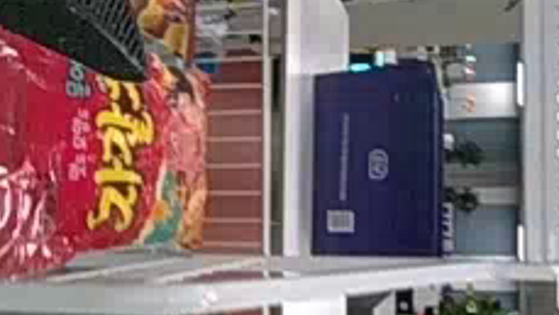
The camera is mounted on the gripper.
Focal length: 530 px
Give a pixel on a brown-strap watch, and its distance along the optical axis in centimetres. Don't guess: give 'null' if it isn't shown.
null

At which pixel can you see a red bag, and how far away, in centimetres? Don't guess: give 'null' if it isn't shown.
(76, 162), 35.6 cm

